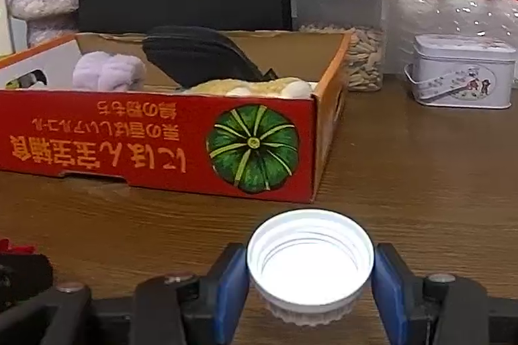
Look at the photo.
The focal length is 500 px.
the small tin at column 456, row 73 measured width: 2.9 inches
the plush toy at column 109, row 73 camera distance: 15.6 inches
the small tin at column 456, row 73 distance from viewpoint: 19.4 inches
